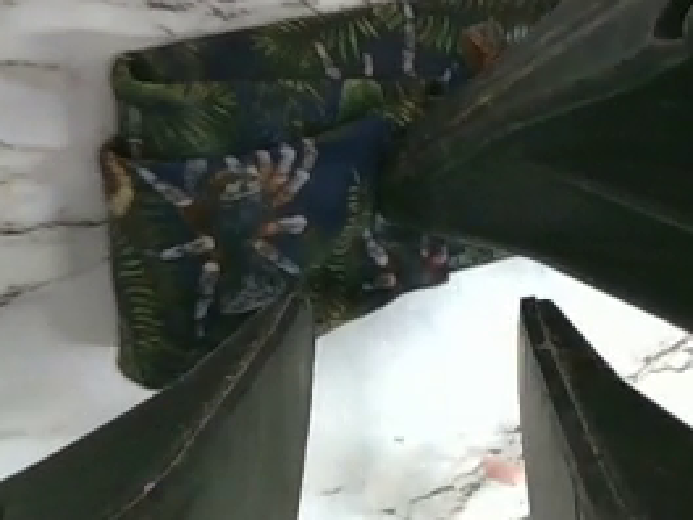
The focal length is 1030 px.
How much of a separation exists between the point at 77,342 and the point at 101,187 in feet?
0.087

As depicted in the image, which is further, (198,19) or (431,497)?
(431,497)

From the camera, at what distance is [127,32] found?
17.0cm

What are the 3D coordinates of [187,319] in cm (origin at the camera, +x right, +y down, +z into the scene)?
(-2.5, 0.9, 16.7)

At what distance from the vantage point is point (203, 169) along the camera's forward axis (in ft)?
0.530

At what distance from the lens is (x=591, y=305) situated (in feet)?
0.754

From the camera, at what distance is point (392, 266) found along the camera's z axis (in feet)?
0.618

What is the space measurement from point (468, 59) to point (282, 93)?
0.137ft

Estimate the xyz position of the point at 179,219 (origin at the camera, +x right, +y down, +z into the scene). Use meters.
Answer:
(-0.025, -0.006, 0.162)

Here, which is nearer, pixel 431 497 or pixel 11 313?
pixel 11 313

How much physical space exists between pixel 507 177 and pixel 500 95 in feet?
0.045

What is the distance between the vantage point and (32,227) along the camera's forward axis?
171 millimetres

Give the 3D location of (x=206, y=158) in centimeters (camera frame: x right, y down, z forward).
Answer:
(-2.1, -1.6, 16.2)

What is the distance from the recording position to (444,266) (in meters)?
0.196

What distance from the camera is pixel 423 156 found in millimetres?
166

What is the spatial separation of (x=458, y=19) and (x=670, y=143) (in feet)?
0.214

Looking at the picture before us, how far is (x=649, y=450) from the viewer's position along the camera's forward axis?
0.088m

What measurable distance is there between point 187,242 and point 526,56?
0.195 feet

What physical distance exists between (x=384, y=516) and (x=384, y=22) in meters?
0.101

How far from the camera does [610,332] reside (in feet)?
0.768
